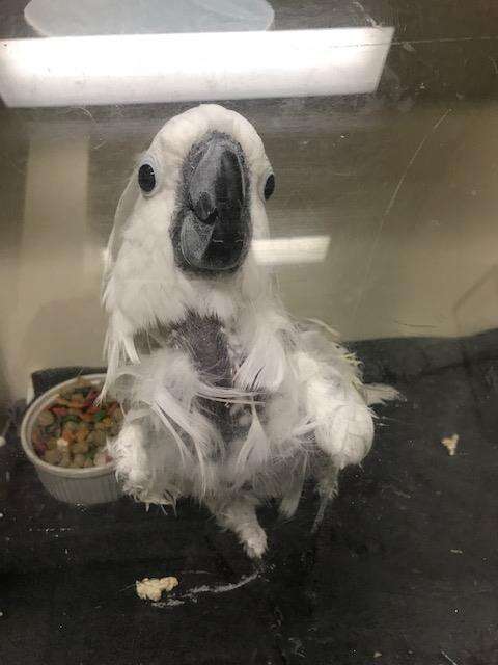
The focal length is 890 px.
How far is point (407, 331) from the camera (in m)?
0.775
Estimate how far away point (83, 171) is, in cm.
72.8
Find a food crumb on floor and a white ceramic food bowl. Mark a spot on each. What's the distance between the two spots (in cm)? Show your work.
Food crumb on floor: pixel (155, 587), depth ≈ 59.5 cm
White ceramic food bowl: pixel (68, 477), depth ≈ 62.7 cm
Offset in the image plane ≈ 9.3 cm
Depth offset = 62.7 - 59.5 = 3.2 cm
Straight-line distance = sqrt(offset in the image plane^2 + depth offset^2) = sqrt(9.3^2 + 3.2^2) = 9.8 cm
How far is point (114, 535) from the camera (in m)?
0.623
